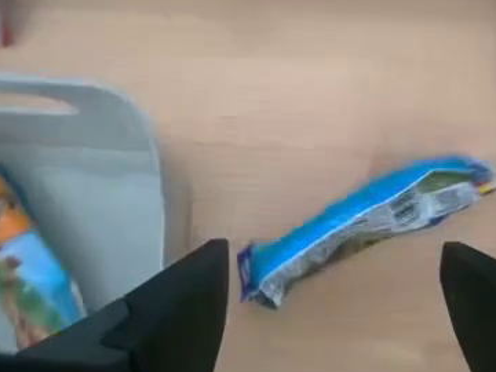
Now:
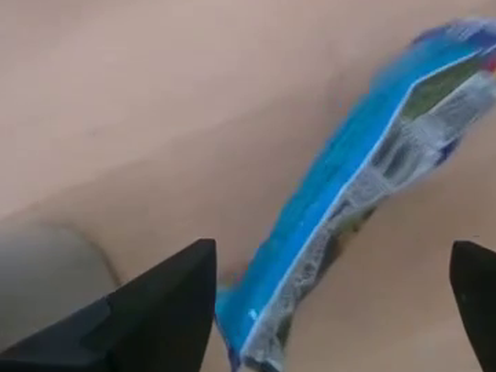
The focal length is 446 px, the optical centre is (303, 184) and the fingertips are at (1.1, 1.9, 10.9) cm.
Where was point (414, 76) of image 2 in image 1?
[433, 166]
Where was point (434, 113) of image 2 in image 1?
[436, 194]
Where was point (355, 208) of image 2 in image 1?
[368, 228]
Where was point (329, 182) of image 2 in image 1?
[361, 202]
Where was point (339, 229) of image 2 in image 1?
[350, 240]
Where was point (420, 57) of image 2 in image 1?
[439, 160]
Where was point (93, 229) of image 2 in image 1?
[197, 175]
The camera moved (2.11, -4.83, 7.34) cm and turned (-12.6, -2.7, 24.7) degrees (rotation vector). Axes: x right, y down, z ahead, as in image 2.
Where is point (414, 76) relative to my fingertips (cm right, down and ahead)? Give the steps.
Same point in image 1: (433, 166)
Lens distortion: small
Without the rotation = (433, 166) rotated by (12.6, 2.7, -24.7) degrees = (420, 6)
Shift in y = 6 - 76 = -70 px
Pixels from centre = 6 - 184 = -178 px
Depth = (focal length × move down - pixels from centre × move ahead) / shift = (446 × (-4.83) - (-178) × 7.34) / (-70) = (-2154.18 - (-1306.52)) / (-70) = -847.66 / (-70) = 12.1 cm
Right of the camera = (x - centre x) × depth / focal length = (414 - 303) × 12.1 / 446 = 3.0 cm
Down from the camera = (y - centre y) × depth / focal length = (76 - 184) × 12.1 / 446 = -2.9 cm
From the fingertips = (right, down, depth) - fingertips = (3.0, -2.9, 12.1) - (1.1, 1.9, 10.9) = (1.9, -4.8, 1.2) cm
Between the fingers? no
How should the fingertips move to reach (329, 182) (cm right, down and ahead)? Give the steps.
Same point in image 1: (361, 202)
Lens distortion: small
Without the rotation = (361, 202) rotated by (12.6, 2.7, -24.7) degrees = (364, 74)
Shift in y = 74 - 182 = -108 px
Pixels from centre = 74 - 184 = -110 px
Depth = (focal length × move down - pixels from centre × move ahead) / shift = (446 × (-4.83) - (-110) × 7.34) / (-108) = (-2154.18 - (-807.4)) / (-108) = -1346.78 / (-108) = 12.5 cm
Right of the camera = (x - centre x) × depth / focal length = (329 - 303) × 12.5 / 446 = 0.7 cm
Down from the camera = (y - centre y) × depth / focal length = (182 - 184) × 12.5 / 446 = -0.1 cm
From the fingertips = (right, down, depth) - fingertips = (0.7, -0.1, 12.5) - (1.1, 1.9, 10.9) = (-0.4, -2.0, 1.6) cm
Between the fingers? no
